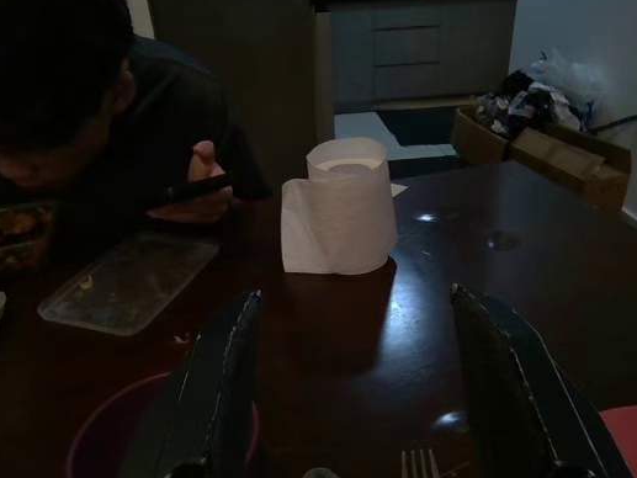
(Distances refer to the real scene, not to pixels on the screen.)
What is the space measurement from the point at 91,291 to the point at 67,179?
13.6 centimetres

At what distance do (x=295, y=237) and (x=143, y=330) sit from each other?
0.167 m

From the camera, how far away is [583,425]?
6.9 centimetres

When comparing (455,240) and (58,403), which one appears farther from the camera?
(455,240)

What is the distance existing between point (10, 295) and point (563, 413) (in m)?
0.542

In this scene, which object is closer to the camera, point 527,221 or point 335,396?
point 335,396

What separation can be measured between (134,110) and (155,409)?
55.9cm

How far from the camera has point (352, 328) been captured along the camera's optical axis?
1.385 ft

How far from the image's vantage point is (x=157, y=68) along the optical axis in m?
0.589

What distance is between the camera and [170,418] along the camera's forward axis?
0.071 metres

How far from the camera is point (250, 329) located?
96 millimetres

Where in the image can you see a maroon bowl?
[115, 451]

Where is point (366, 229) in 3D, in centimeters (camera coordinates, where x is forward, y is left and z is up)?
(47.1, -4.5, 0.9)

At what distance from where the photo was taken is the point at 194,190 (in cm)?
47.8

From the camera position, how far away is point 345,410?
1.128 feet

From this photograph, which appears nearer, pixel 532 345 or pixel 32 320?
pixel 532 345

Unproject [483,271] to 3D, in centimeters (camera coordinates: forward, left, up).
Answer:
(48.6, -16.0, -3.2)

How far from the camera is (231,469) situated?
75 mm
